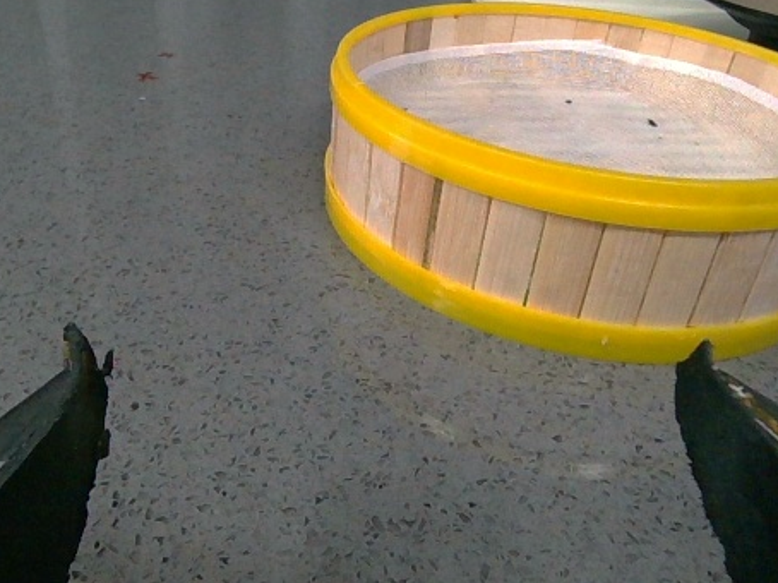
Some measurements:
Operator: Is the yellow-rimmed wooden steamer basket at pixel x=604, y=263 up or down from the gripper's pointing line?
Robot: Down.
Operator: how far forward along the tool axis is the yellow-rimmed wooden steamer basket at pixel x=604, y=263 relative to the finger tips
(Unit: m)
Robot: 0.099 m.
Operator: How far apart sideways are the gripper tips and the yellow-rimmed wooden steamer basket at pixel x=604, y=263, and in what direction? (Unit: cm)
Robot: Right: 7.6 cm.
